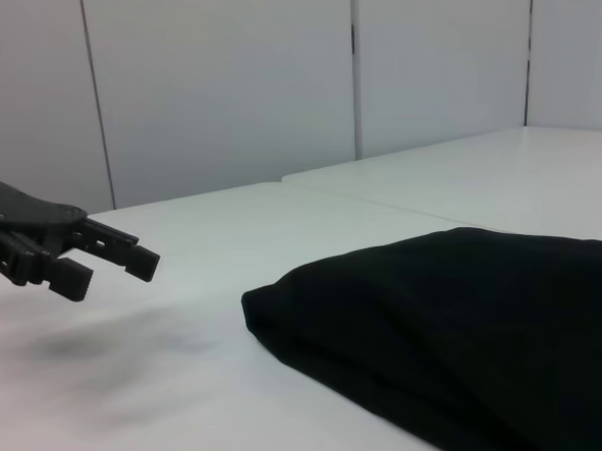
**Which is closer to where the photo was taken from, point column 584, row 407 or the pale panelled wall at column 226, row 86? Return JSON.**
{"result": "point column 584, row 407"}

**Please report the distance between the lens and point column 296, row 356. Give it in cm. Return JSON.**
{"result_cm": 37.3}

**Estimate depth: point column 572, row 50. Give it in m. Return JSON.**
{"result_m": 1.125}

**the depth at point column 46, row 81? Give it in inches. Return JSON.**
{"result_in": 32.2}

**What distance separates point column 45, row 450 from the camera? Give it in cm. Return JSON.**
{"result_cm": 30.4}

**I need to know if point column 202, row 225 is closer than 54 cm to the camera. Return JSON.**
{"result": false}

